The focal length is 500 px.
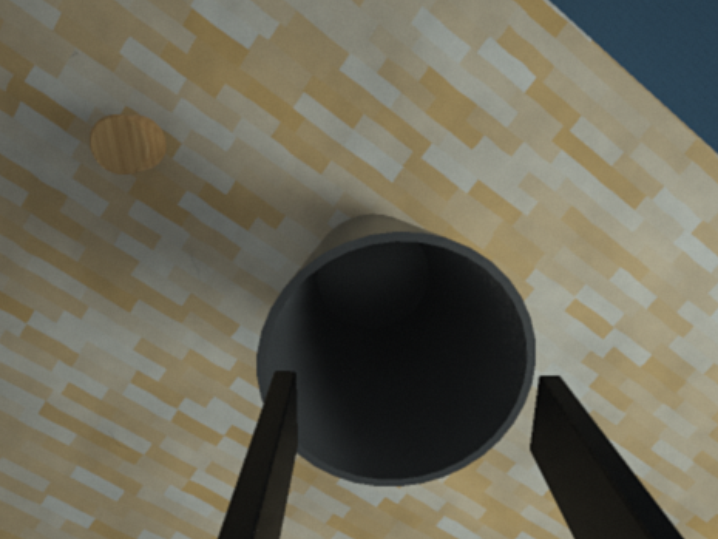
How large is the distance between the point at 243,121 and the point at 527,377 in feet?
0.560

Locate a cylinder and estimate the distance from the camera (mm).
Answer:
[127, 142], 217 mm

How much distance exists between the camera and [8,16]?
223 millimetres

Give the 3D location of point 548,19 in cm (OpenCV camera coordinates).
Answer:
(8.9, -11.7, 23.5)

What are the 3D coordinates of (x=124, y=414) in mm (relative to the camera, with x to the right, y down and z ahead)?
(-131, 81, 282)

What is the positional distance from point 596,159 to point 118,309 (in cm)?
25.8

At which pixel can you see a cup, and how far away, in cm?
(399,352), 24.6 cm

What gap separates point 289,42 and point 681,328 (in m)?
0.260

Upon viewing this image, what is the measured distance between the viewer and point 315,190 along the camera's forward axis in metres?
0.252

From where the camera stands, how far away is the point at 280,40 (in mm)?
232

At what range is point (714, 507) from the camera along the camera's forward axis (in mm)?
322

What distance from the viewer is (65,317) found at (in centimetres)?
26.4

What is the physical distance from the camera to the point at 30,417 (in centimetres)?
27.9

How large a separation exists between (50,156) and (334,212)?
0.138 metres

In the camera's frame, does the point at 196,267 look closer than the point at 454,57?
No

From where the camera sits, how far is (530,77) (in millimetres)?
242

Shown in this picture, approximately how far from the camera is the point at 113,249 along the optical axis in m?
0.255
